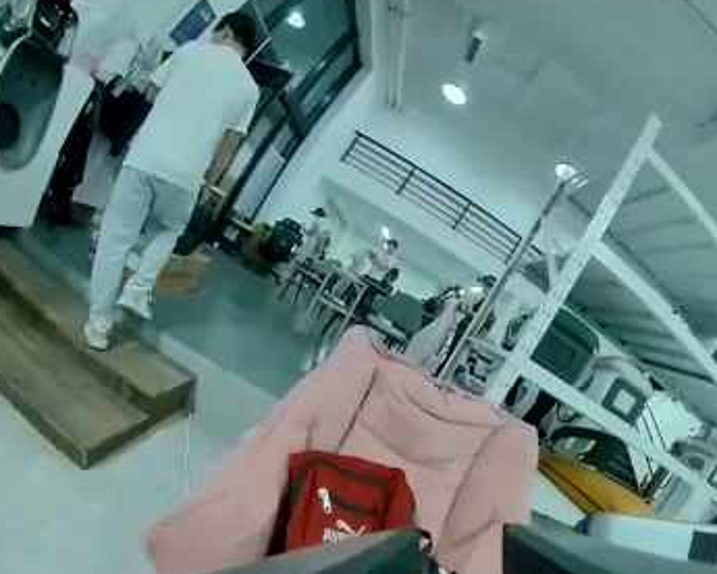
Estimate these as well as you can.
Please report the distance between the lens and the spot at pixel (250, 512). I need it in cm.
42.7
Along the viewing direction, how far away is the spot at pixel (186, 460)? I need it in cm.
116.6
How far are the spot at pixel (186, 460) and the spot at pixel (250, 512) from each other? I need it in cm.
98.0
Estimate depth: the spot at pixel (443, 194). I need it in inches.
249.8
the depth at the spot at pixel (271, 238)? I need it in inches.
205.7
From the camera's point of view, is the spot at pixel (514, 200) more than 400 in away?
Nope.
